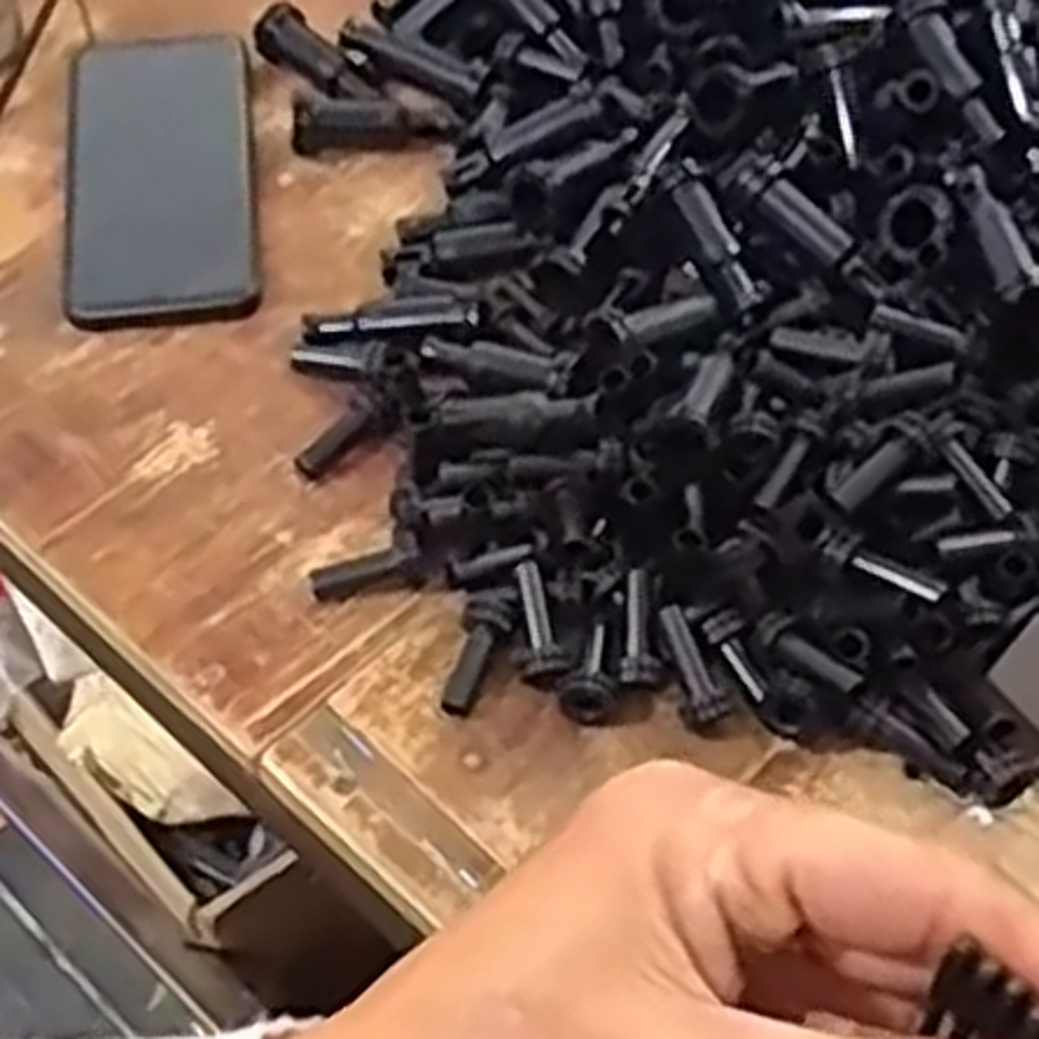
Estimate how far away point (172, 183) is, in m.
0.62
